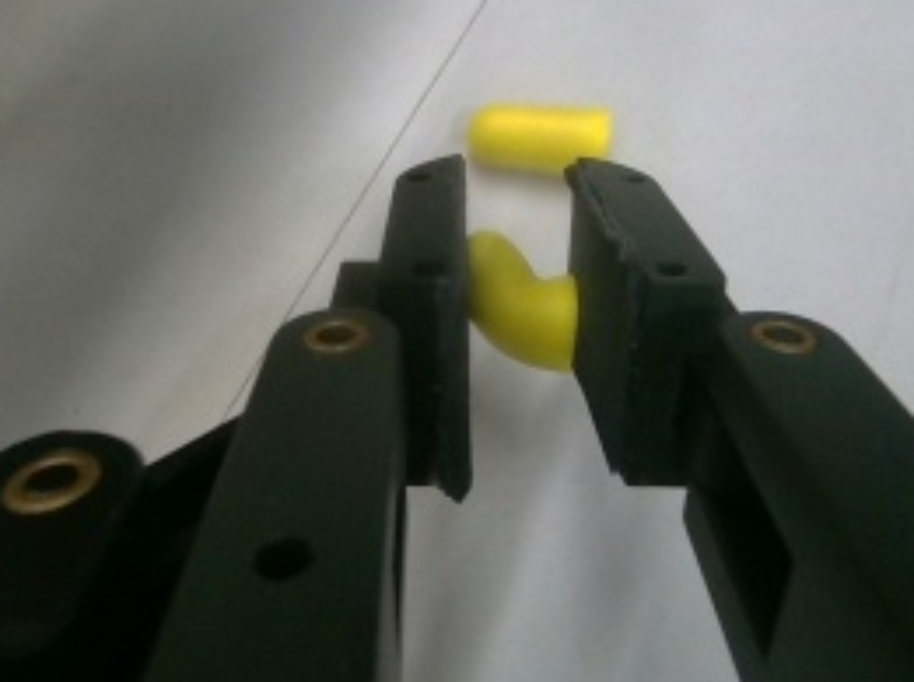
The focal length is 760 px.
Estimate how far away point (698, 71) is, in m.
0.150
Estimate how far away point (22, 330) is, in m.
0.125
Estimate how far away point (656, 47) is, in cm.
15.1
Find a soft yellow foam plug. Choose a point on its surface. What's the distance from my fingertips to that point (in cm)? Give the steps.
Where the fingertips would meet: at (499, 257), depth ~ 10.8 cm
Soft yellow foam plug: at (534, 141), depth ~ 13.1 cm
Forward = object depth - fingertip depth = 13.1 - 10.8 = 2.3 cm
Right of the fingertips ~ 0.7 cm
Down from the fingertips ~ -2.1 cm
Straight-line distance = sqrt(forward**2 + right**2 + down**2) = sqrt(2.3**2 + 0.7**2 + (-2.1)**2) = 3.2 cm
